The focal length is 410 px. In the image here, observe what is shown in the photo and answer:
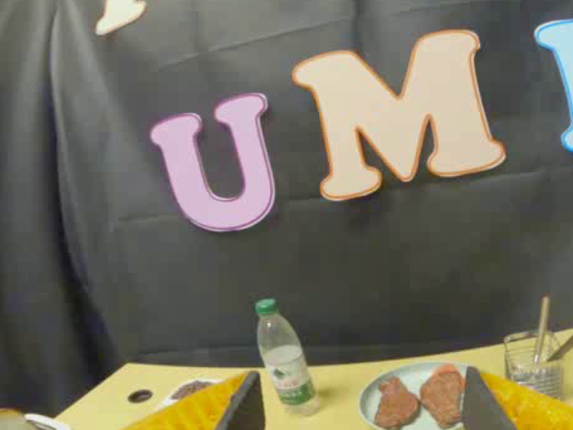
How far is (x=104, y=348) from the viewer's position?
0.954m

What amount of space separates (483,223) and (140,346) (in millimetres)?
870

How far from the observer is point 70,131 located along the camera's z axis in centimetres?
94.3

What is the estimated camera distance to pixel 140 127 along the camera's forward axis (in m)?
0.896

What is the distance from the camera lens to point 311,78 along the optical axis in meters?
0.762

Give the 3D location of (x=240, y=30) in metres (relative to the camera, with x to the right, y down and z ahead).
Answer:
(-0.114, -0.442, 0.793)

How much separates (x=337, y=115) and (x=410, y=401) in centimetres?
58.9

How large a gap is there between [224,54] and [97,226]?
0.548 meters

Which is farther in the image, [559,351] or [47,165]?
[47,165]

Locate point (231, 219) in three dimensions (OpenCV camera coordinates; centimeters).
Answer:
(-11.6, 1.0, 86.0)

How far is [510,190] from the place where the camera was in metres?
0.678

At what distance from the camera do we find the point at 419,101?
70.5 cm

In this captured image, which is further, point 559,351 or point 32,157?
point 32,157

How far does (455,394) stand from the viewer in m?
0.526

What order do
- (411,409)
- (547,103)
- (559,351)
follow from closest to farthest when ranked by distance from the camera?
(559,351)
(411,409)
(547,103)

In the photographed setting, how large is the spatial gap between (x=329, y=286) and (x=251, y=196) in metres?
0.260

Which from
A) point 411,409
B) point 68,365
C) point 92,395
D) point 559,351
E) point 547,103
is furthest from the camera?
point 68,365

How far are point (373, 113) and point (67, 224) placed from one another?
80.3 cm

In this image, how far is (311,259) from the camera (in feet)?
2.697

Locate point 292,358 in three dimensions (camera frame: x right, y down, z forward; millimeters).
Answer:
(1, 243, 579)

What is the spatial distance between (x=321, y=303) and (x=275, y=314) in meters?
0.267

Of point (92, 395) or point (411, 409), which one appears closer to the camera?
point (411, 409)

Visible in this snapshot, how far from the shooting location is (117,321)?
0.959m
